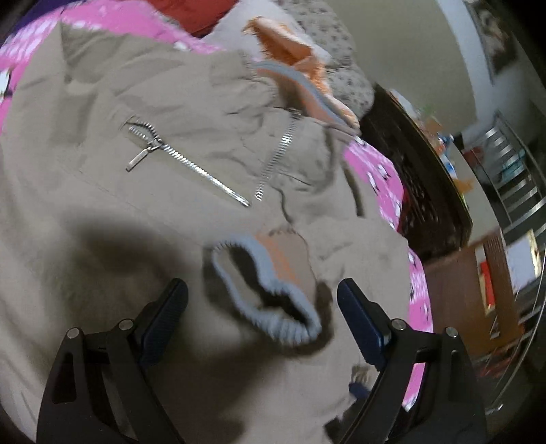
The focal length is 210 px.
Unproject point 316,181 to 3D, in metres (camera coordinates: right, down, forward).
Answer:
(0.047, -0.037, 0.178)

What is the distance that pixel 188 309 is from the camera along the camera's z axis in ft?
0.34

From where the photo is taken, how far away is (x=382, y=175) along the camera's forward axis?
0.52 metres

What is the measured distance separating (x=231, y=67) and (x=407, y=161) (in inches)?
37.31

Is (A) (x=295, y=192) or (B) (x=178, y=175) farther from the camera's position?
(A) (x=295, y=192)

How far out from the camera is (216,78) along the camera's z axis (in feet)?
0.45

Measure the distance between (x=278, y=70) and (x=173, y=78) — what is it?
0.421ft

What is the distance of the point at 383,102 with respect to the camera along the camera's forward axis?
0.91 meters

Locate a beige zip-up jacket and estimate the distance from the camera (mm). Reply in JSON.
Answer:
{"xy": [113, 205], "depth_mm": 92}

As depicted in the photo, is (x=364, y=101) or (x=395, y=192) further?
(x=364, y=101)

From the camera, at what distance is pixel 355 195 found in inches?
9.22

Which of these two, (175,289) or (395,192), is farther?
(395,192)

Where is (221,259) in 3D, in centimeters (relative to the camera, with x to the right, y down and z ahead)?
(-2.3, 1.9, 11.1)

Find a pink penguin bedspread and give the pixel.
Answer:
[386,184]

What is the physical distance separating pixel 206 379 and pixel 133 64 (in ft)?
0.68

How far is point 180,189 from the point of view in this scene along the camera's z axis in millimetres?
116

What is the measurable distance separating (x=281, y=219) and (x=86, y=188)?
0.14 meters

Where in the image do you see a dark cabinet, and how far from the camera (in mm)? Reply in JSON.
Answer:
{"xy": [427, 178], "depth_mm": 685}

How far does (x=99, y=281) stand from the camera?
0.259 feet

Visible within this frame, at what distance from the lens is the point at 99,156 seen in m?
0.09
